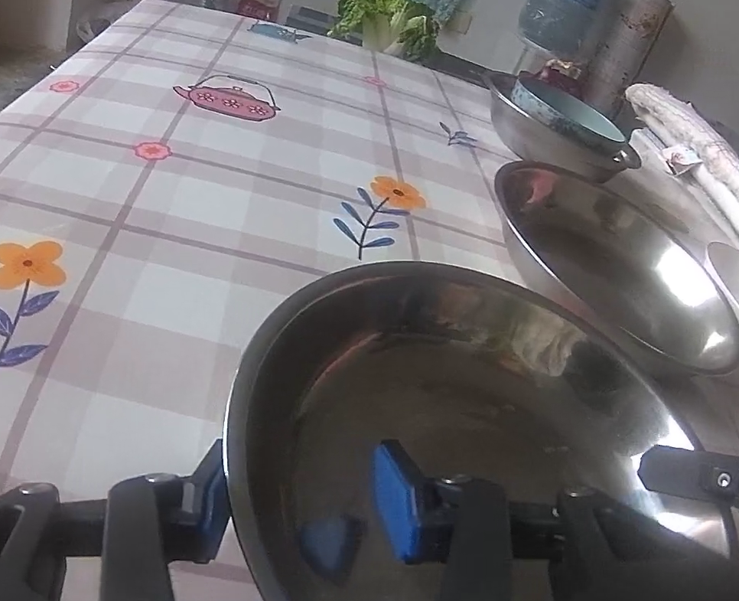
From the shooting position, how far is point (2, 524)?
71 mm

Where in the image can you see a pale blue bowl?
(569,106)

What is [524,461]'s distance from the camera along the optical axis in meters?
0.194

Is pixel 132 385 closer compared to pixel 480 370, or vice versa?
pixel 132 385

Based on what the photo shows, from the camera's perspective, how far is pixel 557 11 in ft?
5.870

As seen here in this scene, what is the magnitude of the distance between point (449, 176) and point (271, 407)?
0.285m

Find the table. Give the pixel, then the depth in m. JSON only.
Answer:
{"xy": [148, 225], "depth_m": 0.244}

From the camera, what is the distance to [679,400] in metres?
0.296

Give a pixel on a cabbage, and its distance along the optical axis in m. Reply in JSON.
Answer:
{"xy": [386, 20], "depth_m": 0.710}

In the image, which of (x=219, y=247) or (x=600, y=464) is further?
(x=219, y=247)

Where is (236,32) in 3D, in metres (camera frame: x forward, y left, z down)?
(0.502, 0.124, -0.262)

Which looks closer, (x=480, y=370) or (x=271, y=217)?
(x=480, y=370)

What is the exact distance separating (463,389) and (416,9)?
2.194ft

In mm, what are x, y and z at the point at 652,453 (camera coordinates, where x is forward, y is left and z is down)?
(188, -106, 55)

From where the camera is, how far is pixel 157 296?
0.697ft

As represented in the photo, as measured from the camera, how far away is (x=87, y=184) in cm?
25.0

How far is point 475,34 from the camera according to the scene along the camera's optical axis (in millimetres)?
2045

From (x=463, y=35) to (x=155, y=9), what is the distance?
5.951 feet

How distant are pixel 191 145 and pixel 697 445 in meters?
0.296

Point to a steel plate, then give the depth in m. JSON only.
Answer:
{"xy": [455, 395], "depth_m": 0.201}

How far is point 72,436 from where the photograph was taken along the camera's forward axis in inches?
6.04
